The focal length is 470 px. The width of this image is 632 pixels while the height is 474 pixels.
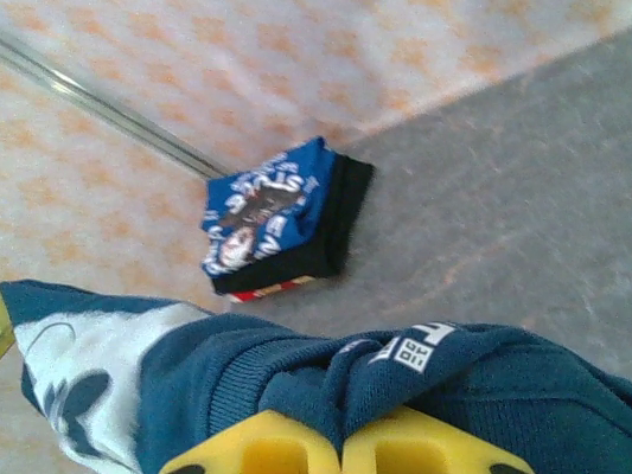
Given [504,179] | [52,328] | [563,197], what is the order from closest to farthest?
1. [52,328]
2. [563,197]
3. [504,179]

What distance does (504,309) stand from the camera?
1.557 feet

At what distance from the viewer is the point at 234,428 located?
0.075 m

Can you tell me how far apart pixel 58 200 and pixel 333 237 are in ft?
1.490

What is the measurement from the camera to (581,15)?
0.523m

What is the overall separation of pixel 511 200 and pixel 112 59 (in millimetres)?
639

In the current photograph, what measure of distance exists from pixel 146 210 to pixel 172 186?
0.075 m

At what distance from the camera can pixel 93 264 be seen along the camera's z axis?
0.786 m

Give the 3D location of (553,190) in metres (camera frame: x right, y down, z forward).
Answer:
(0.260, -0.051, 0.491)

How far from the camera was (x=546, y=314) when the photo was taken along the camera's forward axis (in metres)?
0.442

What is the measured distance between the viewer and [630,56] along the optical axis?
0.490 m

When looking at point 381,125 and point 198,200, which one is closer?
point 381,125

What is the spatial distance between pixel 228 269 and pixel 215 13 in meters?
0.367

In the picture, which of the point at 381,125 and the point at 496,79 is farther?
the point at 381,125

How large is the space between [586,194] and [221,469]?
50.0 centimetres

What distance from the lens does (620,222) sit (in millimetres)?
426

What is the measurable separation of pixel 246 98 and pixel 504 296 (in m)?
0.520

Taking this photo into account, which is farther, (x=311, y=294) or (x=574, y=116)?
(x=311, y=294)

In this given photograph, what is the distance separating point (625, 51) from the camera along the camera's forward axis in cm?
49.6

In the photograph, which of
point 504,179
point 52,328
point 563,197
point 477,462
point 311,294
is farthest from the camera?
point 311,294

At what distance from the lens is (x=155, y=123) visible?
88.1 centimetres

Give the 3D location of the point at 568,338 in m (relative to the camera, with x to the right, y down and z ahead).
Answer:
(0.236, 0.095, 0.418)

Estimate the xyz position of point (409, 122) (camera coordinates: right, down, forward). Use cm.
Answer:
(14.5, -17.7, 71.1)
